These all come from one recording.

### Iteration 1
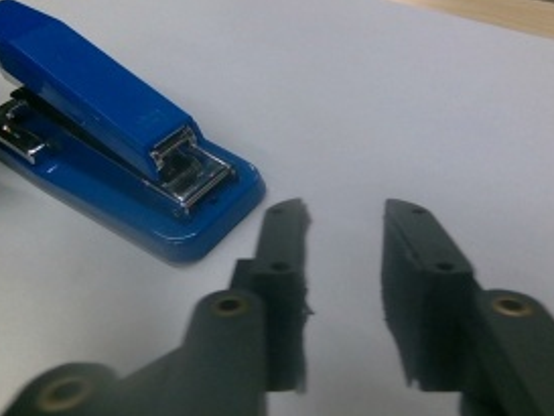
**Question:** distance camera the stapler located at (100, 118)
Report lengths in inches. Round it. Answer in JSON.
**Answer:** {"value_in": 6}

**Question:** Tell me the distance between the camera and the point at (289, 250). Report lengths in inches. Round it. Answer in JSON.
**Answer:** {"value_in": 3}


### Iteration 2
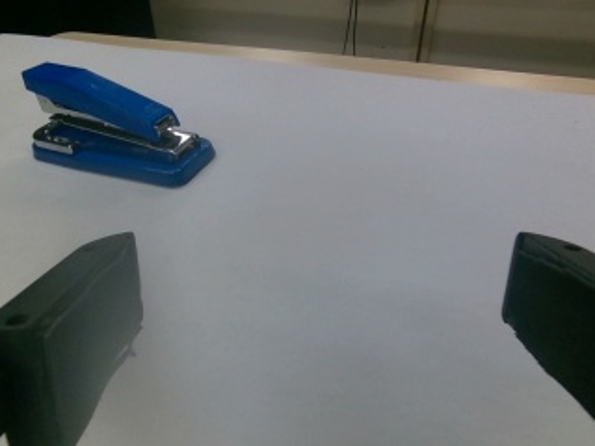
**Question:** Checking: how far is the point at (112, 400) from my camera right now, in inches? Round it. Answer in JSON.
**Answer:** {"value_in": 6}

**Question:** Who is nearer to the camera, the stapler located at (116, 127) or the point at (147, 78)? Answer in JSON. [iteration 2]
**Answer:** {"value": "stapler located at (116, 127)"}

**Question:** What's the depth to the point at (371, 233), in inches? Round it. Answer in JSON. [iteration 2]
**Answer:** {"value_in": 9}

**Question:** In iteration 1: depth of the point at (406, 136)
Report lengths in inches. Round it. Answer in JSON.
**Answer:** {"value_in": 8}

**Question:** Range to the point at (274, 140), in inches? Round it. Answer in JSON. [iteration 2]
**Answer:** {"value_in": 12}

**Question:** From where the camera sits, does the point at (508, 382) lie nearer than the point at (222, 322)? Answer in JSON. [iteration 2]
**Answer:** {"value": true}

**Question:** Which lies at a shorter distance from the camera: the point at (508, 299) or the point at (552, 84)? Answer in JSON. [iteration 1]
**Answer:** {"value": "point at (508, 299)"}

